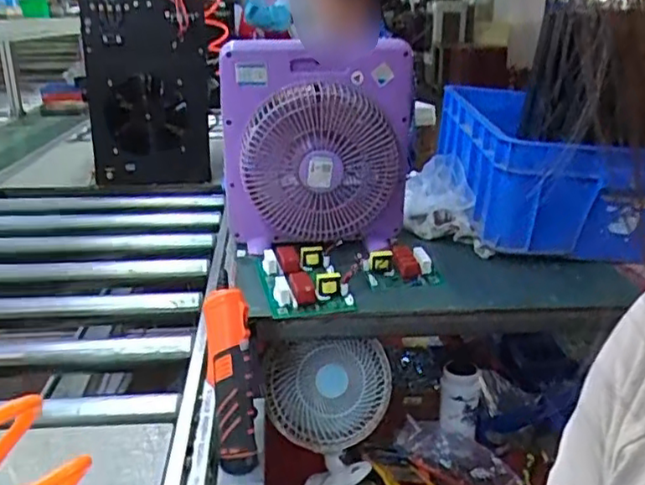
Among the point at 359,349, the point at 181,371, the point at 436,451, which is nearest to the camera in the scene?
the point at 181,371

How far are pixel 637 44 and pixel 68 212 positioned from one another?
1131 mm

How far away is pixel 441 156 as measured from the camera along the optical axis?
1365 mm

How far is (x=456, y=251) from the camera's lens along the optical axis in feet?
3.582

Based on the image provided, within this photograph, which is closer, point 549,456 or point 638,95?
point 638,95

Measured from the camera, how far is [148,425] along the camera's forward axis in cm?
69.0

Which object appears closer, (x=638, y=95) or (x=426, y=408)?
(x=638, y=95)

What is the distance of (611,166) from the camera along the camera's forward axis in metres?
1.023

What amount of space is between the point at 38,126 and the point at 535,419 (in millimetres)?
1692

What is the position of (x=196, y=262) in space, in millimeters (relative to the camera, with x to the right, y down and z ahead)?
(-229, 36, 1161)

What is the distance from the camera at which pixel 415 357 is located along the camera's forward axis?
1.407m

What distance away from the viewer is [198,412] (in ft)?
2.427

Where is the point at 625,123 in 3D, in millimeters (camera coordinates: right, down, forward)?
(477, -187, 1006)

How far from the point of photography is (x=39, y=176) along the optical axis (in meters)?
1.570

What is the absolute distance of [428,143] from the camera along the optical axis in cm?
232.3

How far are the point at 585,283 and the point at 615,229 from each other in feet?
0.365

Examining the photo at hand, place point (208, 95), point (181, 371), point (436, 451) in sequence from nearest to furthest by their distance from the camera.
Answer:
point (181, 371) → point (436, 451) → point (208, 95)

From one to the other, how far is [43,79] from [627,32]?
6.907ft

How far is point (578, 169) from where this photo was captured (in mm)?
1023

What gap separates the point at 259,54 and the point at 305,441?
62.0 cm

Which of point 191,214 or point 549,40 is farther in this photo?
point 191,214

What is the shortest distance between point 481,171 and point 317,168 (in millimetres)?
321

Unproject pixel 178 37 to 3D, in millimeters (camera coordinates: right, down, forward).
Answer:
(-341, -484, 1509)
